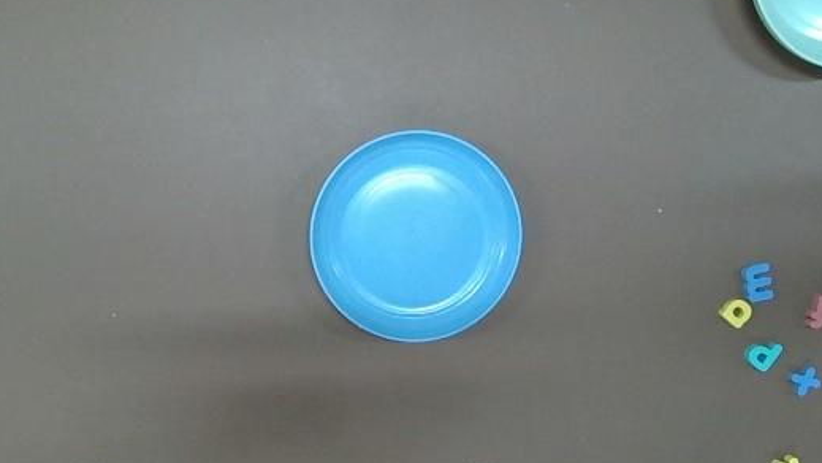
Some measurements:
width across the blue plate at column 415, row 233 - 19.6 cm
